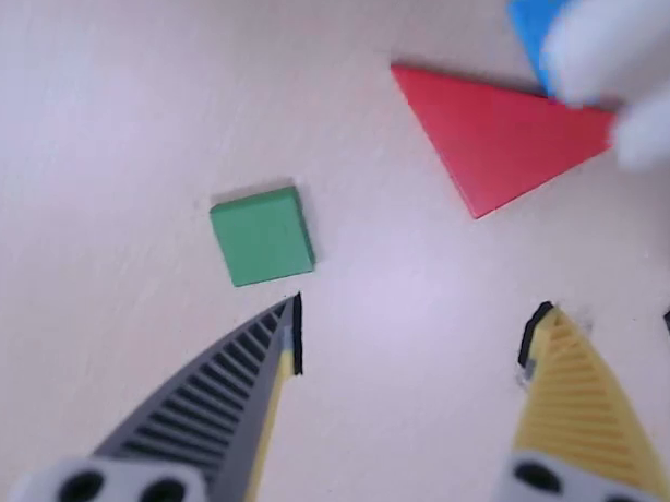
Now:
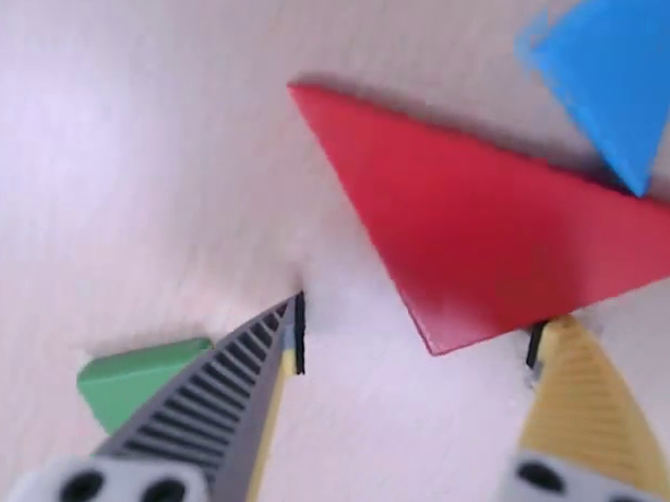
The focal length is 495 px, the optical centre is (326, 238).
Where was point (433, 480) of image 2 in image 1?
[437, 291]
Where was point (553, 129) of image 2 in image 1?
[508, 48]
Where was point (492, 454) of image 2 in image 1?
[475, 269]
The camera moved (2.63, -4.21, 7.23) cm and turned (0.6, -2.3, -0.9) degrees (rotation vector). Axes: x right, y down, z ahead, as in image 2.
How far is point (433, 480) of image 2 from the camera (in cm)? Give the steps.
Match in image 1: (437, 291)
Lens distortion: small
Without the rotation = (437, 291) rotated by (-0.6, 2.3, 0.9) degrees = (457, 299)
Parallax in y = 299 - 480 = -181 px
Pixels from centre = 299 - 238 = 61 px
Depth = (focal length * move down - pixels from centre * move ahead) / parallax = (495 * (-4.21) - 61 * 7.23) / (-181) = (-2083.95 - 441.03) / (-181) = -2524.98 / (-181) = 14.0 cm
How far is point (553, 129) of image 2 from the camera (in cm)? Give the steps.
Match in image 1: (508, 48)
Lens distortion: small
Without the rotation = (508, 48) rotated by (-0.6, 2.3, 0.9) degrees = (533, 54)
Parallax in y = 54 - 129 = -75 px
Pixels from centre = 54 - 238 = -184 px
Depth = (focal length * move down - pixels from centre * move ahead) / parallax = (495 * (-4.21) - (-184) * 7.23) / (-75) = (-2083.95 - (-1330.32)) / (-75) = -753.63 / (-75) = 10.0 cm
